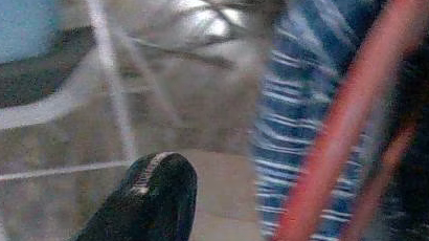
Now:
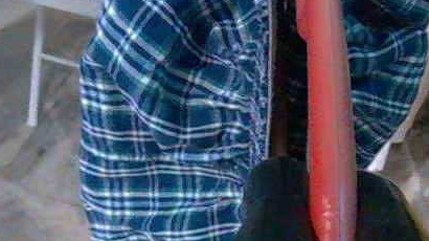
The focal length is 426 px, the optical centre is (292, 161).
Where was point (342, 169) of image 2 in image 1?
moved
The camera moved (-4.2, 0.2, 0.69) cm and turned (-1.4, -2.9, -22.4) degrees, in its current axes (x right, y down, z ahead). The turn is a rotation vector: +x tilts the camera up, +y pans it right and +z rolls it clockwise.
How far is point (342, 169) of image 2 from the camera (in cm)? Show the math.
Match in image 1: it moved, so can't triangulate
Estimated depth ~ 7.3 cm
